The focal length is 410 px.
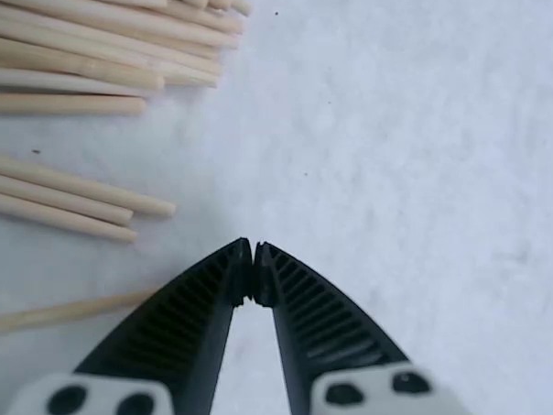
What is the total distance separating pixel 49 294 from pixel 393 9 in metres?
0.183

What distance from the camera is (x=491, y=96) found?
0.647 feet

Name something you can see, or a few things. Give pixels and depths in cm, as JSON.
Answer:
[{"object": "chopsticks", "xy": [71, 78], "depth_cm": 14.6}, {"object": "table", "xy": [419, 125], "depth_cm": 18.7}]

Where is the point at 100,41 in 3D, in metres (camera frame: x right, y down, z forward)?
(-0.063, -0.059, 0.149)

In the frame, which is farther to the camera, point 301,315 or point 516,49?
point 516,49

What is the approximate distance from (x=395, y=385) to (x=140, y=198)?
10.7 centimetres

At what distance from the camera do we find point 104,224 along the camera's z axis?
0.478 ft

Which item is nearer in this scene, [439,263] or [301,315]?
[301,315]

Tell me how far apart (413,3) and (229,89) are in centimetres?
9.8

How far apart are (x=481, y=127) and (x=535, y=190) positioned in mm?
42

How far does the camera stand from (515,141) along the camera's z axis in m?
0.199

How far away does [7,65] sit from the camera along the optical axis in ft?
0.467

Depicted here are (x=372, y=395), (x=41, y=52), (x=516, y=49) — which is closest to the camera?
(x=372, y=395)

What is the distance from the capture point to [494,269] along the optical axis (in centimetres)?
19.2

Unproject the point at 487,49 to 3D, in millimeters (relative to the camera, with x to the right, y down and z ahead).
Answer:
(102, -76, 199)

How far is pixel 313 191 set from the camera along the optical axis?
0.562ft

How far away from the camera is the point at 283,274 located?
4.75 inches

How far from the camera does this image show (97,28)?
149 millimetres
